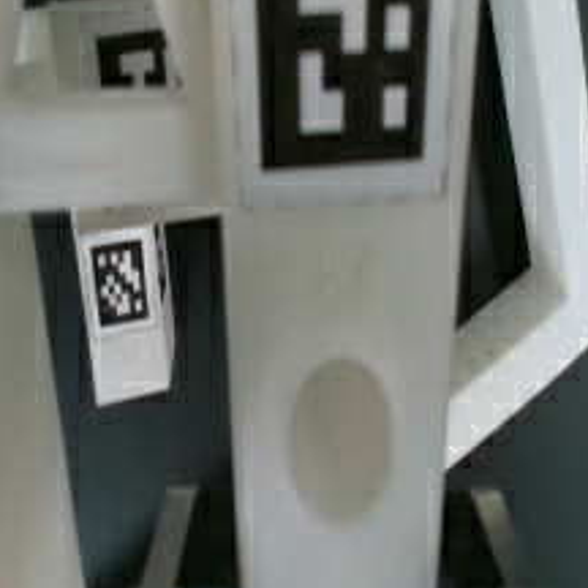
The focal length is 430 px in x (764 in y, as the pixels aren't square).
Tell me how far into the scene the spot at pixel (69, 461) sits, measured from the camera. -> 23.1 centimetres
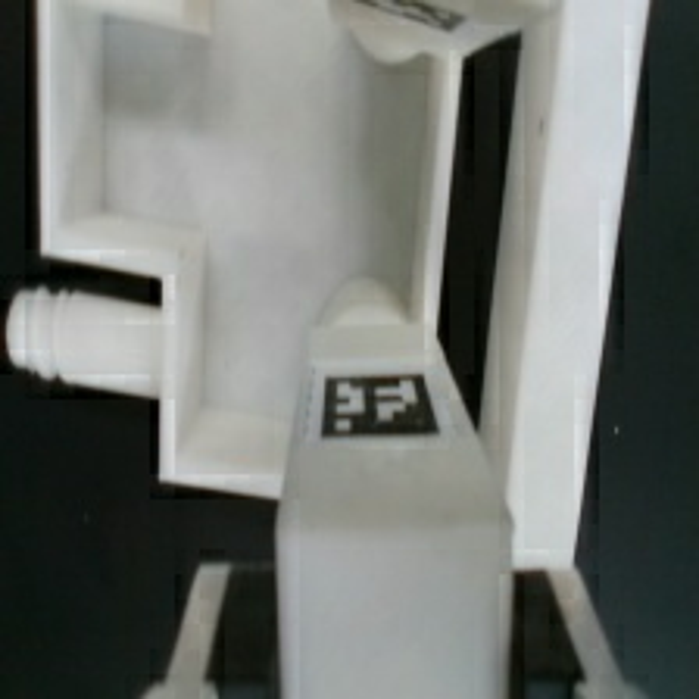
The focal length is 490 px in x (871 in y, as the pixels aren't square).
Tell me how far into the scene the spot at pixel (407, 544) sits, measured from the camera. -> 6.1 centimetres
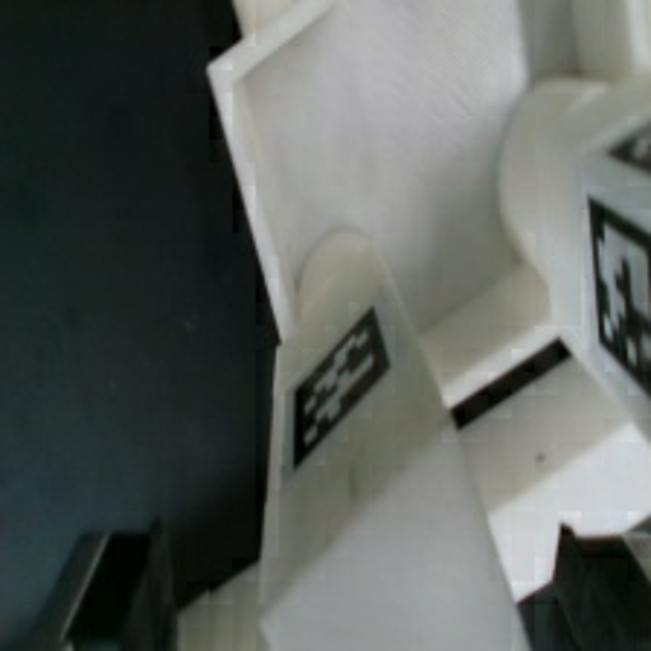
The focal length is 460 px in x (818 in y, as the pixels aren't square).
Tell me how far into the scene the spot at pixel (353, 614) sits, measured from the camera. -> 6.2 centimetres
